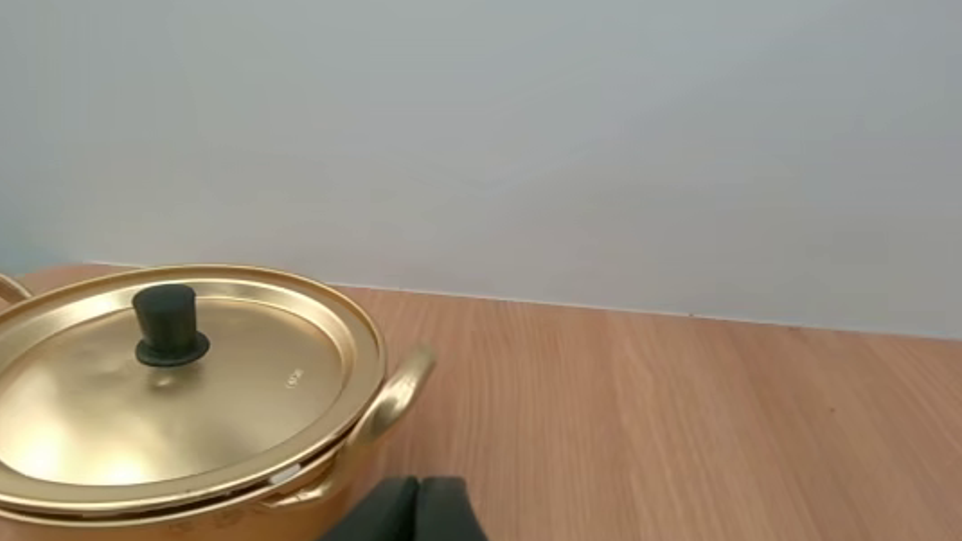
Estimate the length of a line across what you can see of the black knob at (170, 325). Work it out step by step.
True size ~ 3.2 cm
Endpoints: (168, 284), (173, 366)
Size in the image = sqrt((173 - 168)**2 + (366 - 284)**2) = 82 px
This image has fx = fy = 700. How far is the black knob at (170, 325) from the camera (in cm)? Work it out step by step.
Distance = focal length * true size / size in the image = 700 * 3.2 / 82 = 27.3 cm
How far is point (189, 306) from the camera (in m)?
0.265
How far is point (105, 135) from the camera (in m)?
0.461
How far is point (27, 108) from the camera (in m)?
0.454
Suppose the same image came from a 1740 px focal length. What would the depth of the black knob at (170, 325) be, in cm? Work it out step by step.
Distance = focal length * true size / size in the image = 1740 * 3.2 / 82 = 67.9 cm
